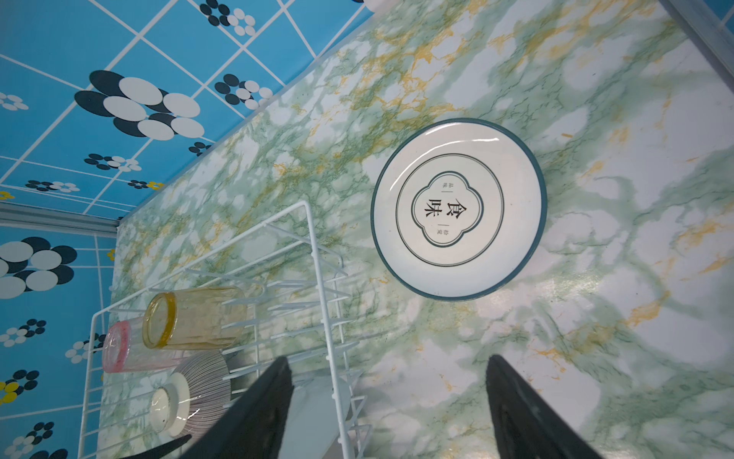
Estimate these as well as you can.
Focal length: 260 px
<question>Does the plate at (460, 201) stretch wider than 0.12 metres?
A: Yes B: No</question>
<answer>A</answer>
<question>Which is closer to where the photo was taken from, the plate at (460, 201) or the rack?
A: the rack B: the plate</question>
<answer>B</answer>
